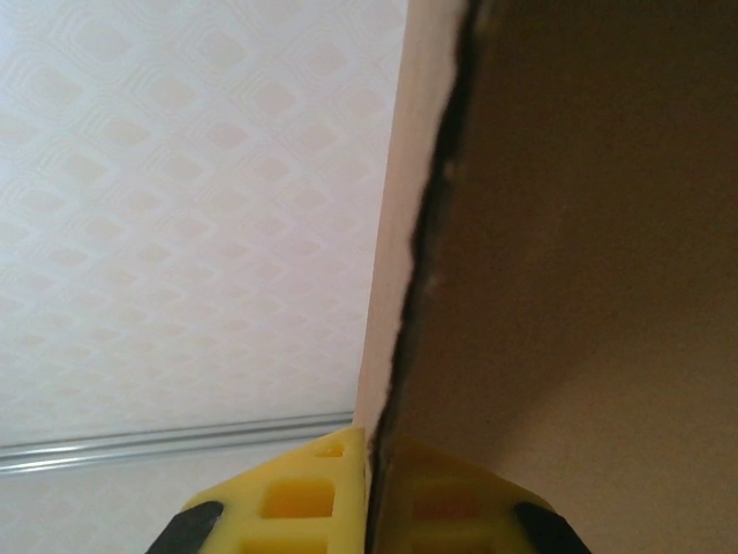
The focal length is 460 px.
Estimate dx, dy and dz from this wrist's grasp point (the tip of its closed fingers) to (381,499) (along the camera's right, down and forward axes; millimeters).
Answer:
(1, -5, -28)

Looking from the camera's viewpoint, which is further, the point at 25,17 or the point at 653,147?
the point at 25,17

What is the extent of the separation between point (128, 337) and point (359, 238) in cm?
28.7

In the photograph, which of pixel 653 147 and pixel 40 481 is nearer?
pixel 653 147

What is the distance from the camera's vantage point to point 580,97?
108 mm

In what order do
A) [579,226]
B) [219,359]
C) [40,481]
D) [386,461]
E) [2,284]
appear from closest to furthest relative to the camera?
1. [386,461]
2. [579,226]
3. [2,284]
4. [219,359]
5. [40,481]

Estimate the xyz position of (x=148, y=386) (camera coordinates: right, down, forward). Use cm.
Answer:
(-29.6, 14.1, 60.5)

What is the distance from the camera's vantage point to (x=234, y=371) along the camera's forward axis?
61.9cm

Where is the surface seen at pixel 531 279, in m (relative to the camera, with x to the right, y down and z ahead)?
(0.047, 0.000, 0.132)

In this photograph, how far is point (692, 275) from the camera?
0.443ft

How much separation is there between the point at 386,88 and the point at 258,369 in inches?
16.75

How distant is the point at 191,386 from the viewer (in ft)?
2.063

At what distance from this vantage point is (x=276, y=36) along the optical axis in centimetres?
30.2

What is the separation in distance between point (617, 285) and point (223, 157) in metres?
0.313

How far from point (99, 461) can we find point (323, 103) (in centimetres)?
65.9

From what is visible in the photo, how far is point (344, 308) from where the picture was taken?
0.559m

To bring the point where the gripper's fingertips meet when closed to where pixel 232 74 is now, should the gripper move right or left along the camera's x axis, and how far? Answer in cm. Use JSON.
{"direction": "left", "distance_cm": 9.5}

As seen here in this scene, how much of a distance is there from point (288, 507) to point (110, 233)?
1.296ft

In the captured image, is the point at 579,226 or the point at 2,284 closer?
the point at 579,226

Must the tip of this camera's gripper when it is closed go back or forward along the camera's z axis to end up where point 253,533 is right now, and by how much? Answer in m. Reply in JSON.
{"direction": "back", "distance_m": 0.036}

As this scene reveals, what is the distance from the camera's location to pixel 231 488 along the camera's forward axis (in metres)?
0.067

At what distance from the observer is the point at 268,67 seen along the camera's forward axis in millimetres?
316

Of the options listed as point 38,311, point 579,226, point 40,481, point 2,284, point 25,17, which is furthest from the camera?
point 40,481

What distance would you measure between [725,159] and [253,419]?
74.8cm

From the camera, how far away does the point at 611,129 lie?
112 millimetres

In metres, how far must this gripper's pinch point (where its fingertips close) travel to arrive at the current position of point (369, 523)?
0.029

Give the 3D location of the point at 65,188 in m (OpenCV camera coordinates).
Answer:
(-0.238, -0.072, 0.352)
